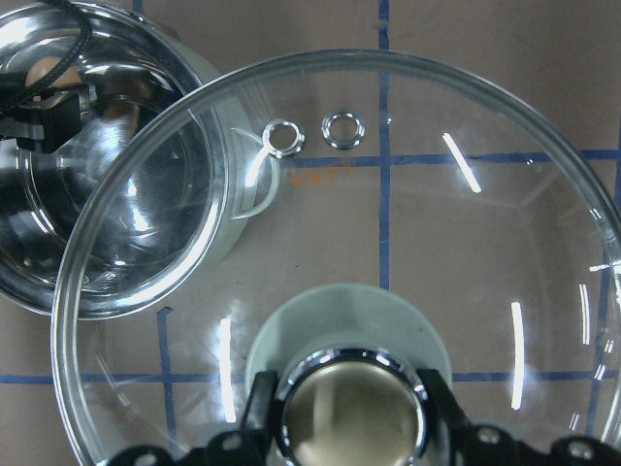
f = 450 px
Determine the additional camera distance of the surface at column 308, row 58 over the surface at column 489, row 446.
Roughly 89 millimetres
Is it the surface at column 598, row 226 or the surface at column 598, row 289 that's closer to the camera?
The surface at column 598, row 226
Say the depth of the surface at column 523, row 78.
Roughly 439 millimetres
Say the depth of the surface at column 392, row 41.
Roughly 439 millimetres
From the camera, how far is the surface at column 594, row 315?
Roughly 475 millimetres
Straight-line distance, the surface at column 594, row 315 to the surface at column 598, row 226?
Roughly 340 millimetres
